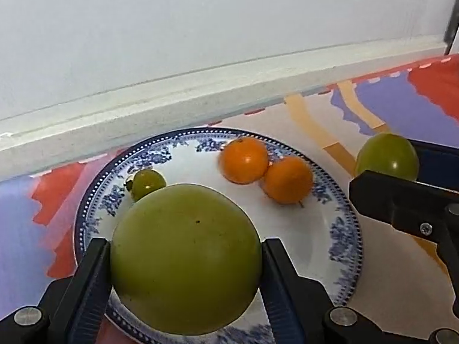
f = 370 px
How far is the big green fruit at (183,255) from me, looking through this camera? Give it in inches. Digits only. 3.7
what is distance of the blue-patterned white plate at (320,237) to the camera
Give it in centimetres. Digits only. 27.0
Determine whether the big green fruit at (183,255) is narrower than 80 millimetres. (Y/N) Y
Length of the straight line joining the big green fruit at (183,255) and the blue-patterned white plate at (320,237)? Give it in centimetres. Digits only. 21.0
